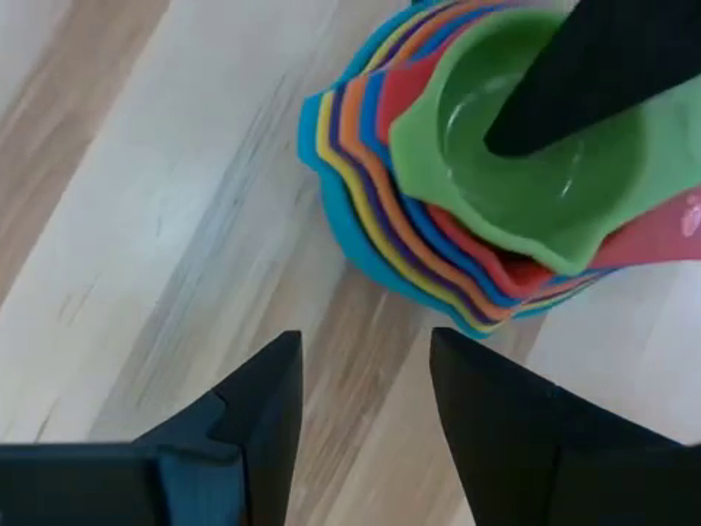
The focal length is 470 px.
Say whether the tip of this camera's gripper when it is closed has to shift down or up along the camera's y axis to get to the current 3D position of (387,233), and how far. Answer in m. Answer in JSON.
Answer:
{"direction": "up", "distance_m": 0.028}

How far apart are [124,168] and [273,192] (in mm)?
54

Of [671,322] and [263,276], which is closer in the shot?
[263,276]

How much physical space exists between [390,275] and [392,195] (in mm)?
24

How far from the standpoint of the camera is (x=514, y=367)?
0.084 metres

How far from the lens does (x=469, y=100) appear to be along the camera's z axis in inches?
4.79

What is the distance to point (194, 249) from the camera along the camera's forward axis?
169 mm

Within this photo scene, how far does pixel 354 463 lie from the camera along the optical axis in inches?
6.99

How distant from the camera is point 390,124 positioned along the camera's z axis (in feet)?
0.372

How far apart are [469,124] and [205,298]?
10.6 centimetres

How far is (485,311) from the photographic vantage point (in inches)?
5.14

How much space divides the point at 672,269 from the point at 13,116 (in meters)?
0.273

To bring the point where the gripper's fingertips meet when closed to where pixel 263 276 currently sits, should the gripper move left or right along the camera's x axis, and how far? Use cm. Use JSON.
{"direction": "left", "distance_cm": 3.6}

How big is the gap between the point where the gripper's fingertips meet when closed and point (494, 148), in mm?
62

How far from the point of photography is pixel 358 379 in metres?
0.180

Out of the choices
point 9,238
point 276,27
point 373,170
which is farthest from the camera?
point 276,27

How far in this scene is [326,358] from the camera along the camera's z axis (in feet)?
0.583

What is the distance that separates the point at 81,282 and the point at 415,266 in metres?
0.116

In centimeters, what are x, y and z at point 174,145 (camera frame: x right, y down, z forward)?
(-6.5, -4.3, 17.0)

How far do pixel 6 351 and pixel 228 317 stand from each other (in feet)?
0.245

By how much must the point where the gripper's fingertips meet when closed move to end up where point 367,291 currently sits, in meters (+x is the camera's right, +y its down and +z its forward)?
(0.003, -0.009, 0.074)

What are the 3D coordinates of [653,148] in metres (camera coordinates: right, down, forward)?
(0.067, -0.026, 0.109)

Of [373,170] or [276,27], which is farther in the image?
[276,27]

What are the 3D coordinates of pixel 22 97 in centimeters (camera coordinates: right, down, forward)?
(-11.5, -5.8, 15.8)

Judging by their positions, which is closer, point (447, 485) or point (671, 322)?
point (447, 485)

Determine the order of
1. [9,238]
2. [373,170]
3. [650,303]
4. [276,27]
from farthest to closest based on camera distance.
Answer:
[650,303], [276,27], [9,238], [373,170]

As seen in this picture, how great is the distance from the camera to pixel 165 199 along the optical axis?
0.550 ft
